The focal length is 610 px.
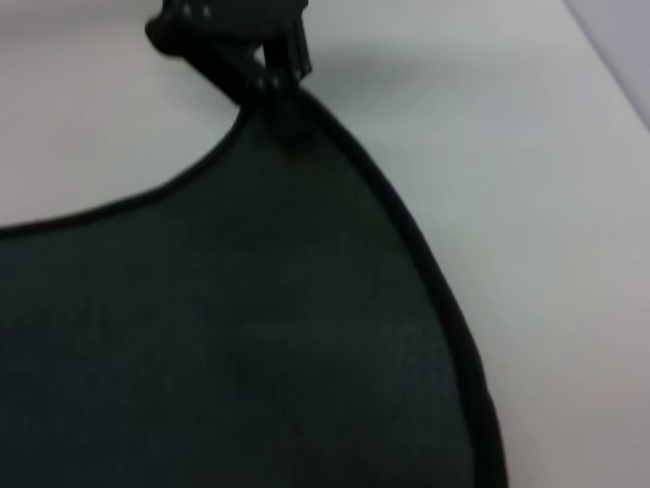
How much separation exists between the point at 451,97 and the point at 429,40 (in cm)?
6.2

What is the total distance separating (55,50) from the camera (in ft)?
1.381

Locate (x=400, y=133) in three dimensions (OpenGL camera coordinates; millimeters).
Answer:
(43, 70, -388)

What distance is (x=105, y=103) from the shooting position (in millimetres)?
399

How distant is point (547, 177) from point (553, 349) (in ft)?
0.401

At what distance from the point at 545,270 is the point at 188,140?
228 mm

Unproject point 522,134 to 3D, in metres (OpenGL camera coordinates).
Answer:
(0.124, 0.072, -0.401)

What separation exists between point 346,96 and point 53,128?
0.603ft

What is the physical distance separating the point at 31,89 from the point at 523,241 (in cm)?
31.9

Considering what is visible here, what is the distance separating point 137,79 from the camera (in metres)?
0.416

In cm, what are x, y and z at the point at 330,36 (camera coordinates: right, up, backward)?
(-0.1, 15.2, -44.8)

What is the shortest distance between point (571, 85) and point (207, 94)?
25.2 centimetres

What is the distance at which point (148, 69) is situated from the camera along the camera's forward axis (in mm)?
423

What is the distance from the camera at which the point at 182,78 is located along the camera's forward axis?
42.4 centimetres

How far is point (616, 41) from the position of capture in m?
0.478

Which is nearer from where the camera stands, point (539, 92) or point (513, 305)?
point (513, 305)

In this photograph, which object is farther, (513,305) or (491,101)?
(491,101)

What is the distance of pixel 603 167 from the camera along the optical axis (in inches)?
15.35

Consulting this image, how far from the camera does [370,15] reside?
18.33 inches

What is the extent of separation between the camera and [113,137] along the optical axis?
383mm
